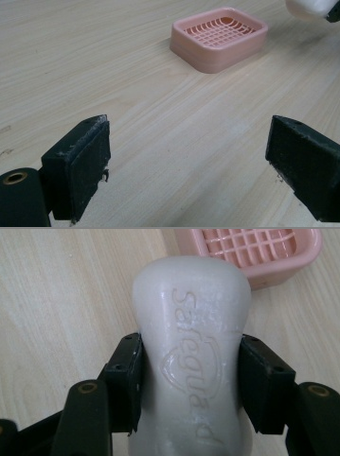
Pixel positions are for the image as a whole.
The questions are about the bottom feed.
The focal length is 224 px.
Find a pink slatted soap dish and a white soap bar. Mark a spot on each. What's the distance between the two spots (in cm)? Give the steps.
Pink slatted soap dish: pixel (251, 241), depth ≈ 16.0 cm
White soap bar: pixel (191, 358), depth ≈ 6.7 cm
Gap in the image plane ≈ 9.1 cm
Depth gap = 16.0 − 6.7 = 9.3 cm
Straight-line distance = √(gap in the image plane² + depth gap²) = √(9.1² + 9.3²) = 13.0 cm
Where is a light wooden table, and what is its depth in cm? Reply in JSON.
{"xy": [27, 312], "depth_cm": 15.8}
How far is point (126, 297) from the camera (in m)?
0.16
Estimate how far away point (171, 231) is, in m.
0.17
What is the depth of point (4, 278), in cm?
16.0
